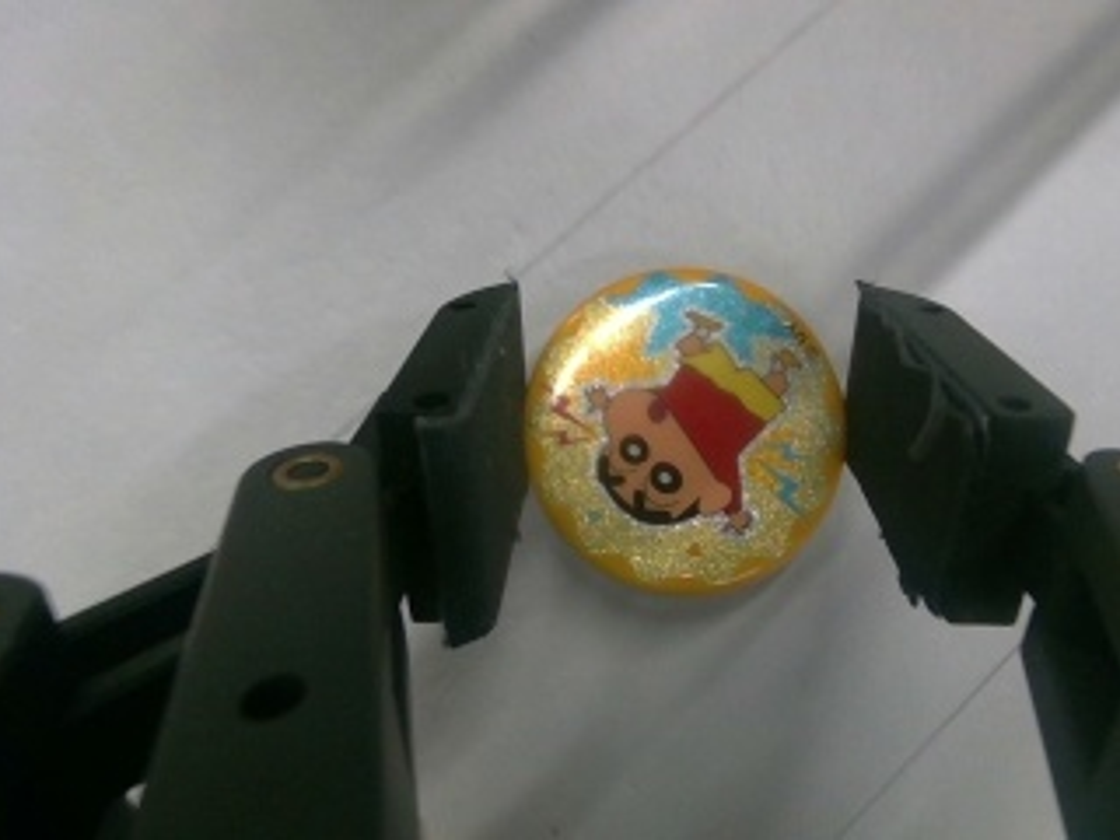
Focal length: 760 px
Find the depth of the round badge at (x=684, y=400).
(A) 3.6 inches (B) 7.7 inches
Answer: A
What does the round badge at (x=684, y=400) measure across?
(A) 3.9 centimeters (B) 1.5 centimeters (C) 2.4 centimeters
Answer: A
